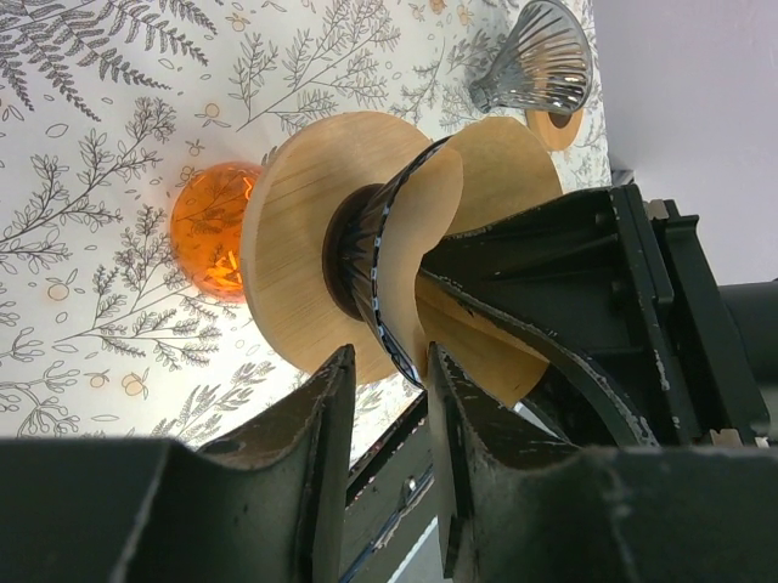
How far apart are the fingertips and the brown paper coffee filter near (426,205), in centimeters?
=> About 4.8 cm straight-line.
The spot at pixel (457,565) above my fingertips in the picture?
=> No.
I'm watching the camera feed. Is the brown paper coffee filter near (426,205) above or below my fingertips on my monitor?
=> In the picture, the brown paper coffee filter near (426,205) is above the fingertips.
